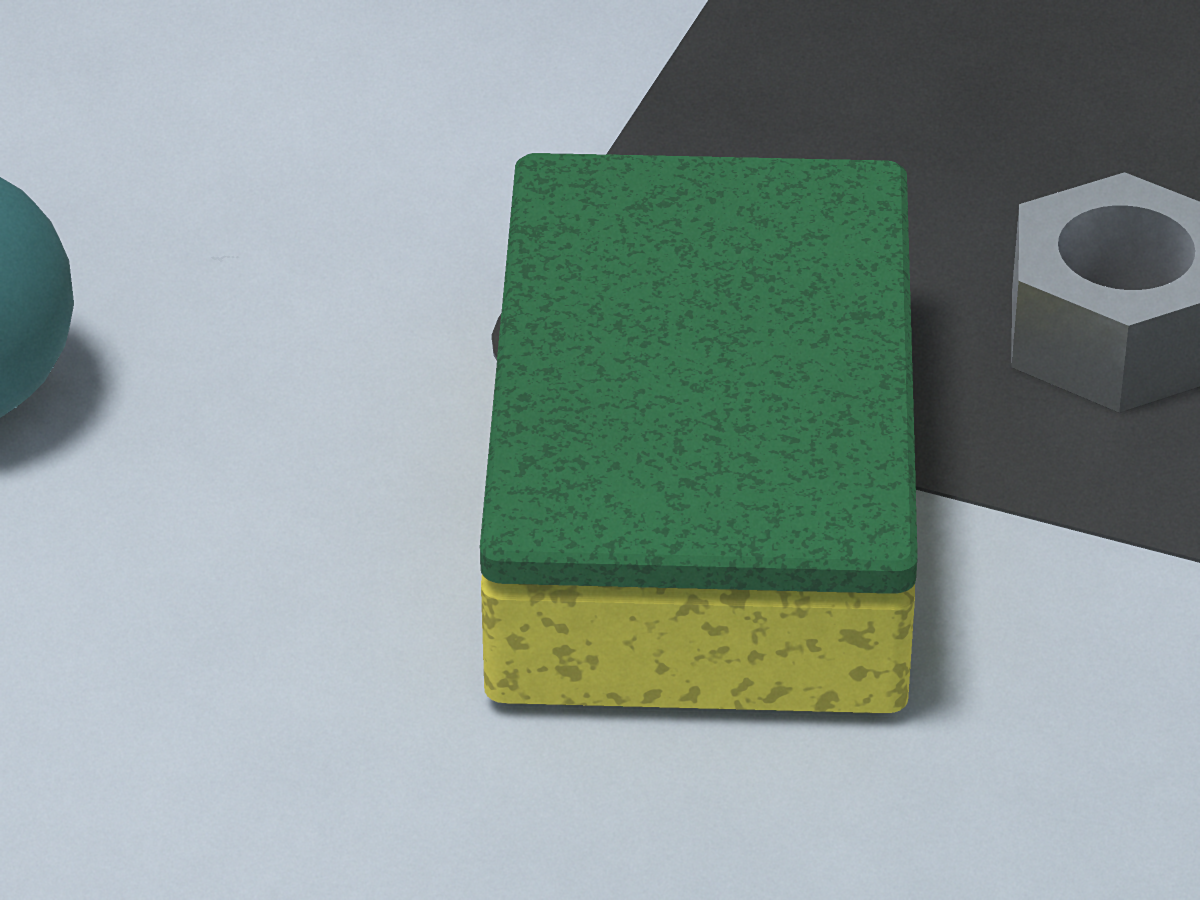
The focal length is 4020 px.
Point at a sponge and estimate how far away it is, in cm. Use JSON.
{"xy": [702, 437], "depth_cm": 55.0}
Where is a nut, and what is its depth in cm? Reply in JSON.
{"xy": [1109, 291], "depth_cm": 59.3}
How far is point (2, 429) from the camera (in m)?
0.60
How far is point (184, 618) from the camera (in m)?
0.57
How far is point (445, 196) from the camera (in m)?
0.64
